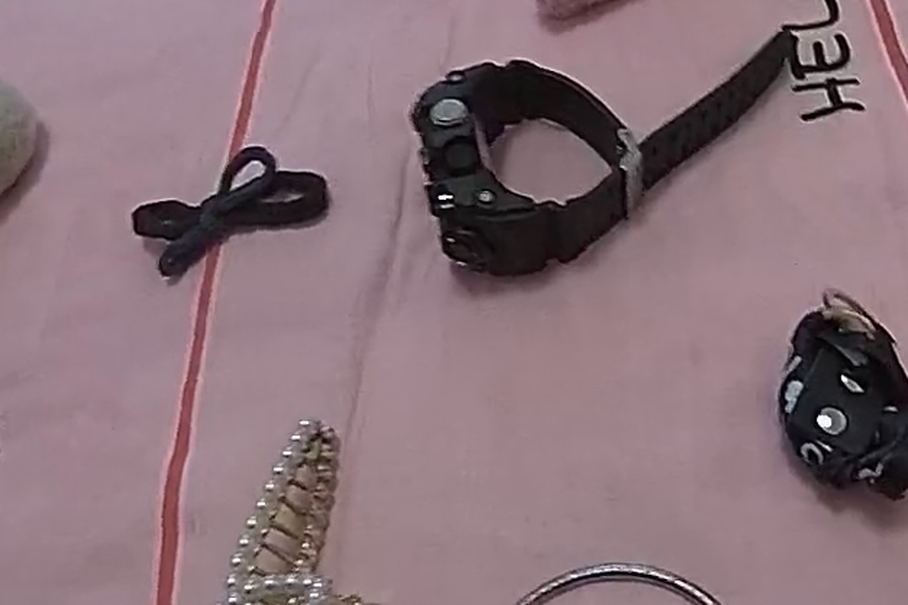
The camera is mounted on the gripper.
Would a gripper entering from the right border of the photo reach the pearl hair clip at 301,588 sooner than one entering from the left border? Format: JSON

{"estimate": "no"}

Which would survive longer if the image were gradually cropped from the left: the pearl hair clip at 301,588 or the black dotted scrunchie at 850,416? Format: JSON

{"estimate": "the black dotted scrunchie"}

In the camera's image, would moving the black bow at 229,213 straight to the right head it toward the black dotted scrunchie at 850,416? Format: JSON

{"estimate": "yes"}

